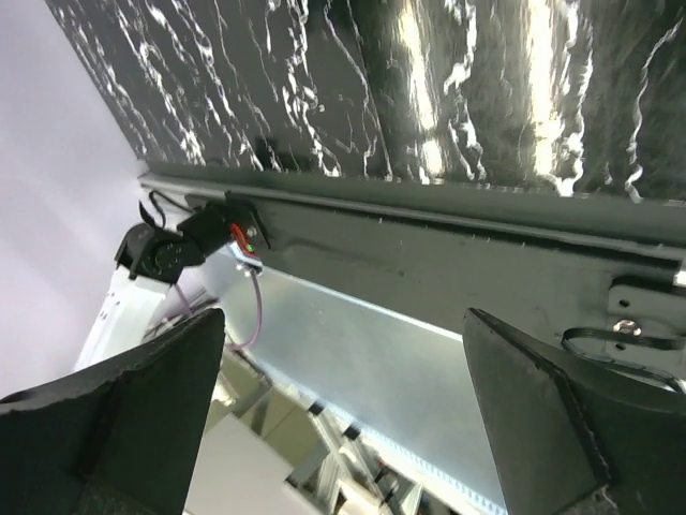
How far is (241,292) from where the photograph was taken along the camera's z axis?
79.6 cm

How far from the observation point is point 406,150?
0.325 metres

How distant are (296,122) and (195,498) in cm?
282.9

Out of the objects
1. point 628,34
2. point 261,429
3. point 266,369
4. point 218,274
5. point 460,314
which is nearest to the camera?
point 628,34

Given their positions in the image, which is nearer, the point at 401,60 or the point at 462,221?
the point at 401,60

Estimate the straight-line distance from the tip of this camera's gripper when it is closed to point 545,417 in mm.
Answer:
76

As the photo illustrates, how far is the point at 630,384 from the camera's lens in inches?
3.16

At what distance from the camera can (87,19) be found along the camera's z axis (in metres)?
0.560

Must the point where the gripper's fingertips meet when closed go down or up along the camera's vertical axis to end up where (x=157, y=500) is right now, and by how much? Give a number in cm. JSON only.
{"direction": "down", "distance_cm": 3.7}

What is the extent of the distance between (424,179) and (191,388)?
0.257m

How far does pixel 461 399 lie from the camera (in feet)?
1.587

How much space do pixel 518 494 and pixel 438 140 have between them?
244mm

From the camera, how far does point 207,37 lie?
40.7 cm

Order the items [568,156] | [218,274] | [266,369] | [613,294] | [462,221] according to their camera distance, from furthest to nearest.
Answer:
[266,369], [218,274], [462,221], [613,294], [568,156]

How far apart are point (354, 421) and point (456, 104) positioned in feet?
2.181

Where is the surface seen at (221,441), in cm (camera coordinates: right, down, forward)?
(-84.3, 120.0, 279.3)

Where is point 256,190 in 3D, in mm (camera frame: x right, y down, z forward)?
(-113, -89, 522)

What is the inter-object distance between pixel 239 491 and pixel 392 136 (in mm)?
2764

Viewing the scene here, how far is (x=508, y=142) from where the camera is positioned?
0.867 ft

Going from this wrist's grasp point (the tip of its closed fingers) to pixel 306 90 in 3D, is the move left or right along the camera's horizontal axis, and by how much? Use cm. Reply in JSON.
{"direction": "left", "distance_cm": 3.4}

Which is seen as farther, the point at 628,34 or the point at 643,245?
the point at 643,245

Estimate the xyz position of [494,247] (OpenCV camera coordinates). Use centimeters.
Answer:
(11.3, -1.1, 32.1)

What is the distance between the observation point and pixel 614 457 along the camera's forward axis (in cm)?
6.6

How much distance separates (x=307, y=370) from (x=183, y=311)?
0.334 meters

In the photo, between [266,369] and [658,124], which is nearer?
[658,124]

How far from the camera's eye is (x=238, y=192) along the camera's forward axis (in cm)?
55.6

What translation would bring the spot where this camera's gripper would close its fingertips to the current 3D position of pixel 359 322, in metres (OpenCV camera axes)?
(0.018, 0.058, 0.391)
